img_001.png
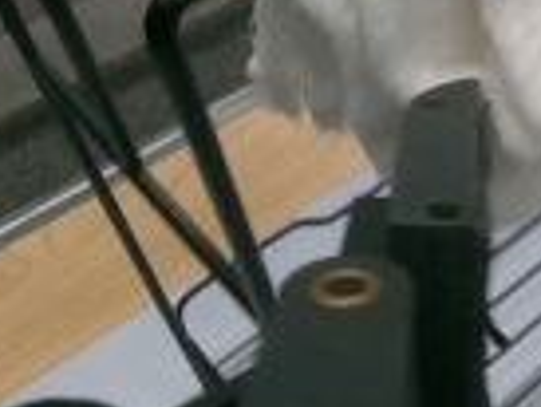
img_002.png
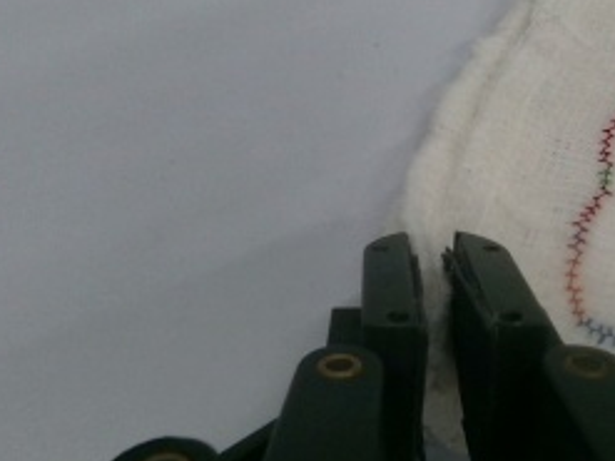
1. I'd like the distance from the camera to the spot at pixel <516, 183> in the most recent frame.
106 mm
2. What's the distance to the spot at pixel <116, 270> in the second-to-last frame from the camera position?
451 mm
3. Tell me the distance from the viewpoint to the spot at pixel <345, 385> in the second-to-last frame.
60 mm
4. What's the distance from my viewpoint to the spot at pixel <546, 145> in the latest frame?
110 mm
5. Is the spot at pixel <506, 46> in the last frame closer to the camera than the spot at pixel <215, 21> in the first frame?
Yes
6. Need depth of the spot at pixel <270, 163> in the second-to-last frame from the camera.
468 mm
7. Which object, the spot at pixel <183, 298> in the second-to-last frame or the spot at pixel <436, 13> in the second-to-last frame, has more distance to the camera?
The spot at pixel <183, 298> in the second-to-last frame
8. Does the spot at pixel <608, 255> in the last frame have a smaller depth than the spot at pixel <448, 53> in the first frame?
Yes
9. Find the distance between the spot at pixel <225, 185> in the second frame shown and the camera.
129 mm
